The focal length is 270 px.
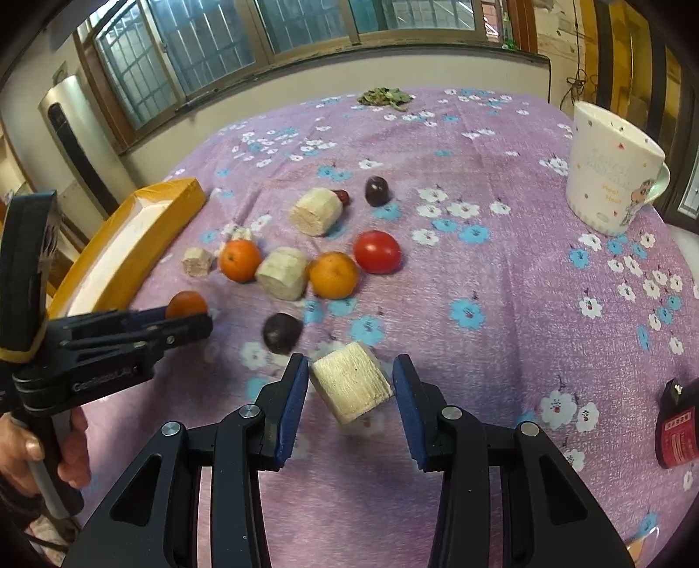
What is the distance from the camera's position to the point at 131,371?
9.1cm

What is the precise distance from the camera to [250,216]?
0.271m

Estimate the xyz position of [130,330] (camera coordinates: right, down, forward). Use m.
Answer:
(-0.155, 0.028, 0.144)

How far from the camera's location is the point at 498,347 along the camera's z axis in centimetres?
13.7

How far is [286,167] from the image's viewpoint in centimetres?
31.4

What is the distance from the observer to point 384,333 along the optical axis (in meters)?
0.161

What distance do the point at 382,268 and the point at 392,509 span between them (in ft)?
0.478

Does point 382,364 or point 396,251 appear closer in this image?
point 382,364

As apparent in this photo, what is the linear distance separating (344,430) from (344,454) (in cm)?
1.4

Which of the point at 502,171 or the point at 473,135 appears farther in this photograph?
the point at 473,135

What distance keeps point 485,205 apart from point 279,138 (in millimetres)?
388

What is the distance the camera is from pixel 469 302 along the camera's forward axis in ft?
0.522

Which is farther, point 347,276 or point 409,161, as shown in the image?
point 409,161

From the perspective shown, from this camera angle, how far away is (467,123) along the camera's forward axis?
1.066 ft

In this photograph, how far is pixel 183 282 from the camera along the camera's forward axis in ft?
0.771

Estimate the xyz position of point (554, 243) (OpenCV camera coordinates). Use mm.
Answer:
(167, -39, 168)

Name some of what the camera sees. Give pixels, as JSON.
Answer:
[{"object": "white mug", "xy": [612, 174]}]

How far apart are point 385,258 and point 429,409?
11.3 cm
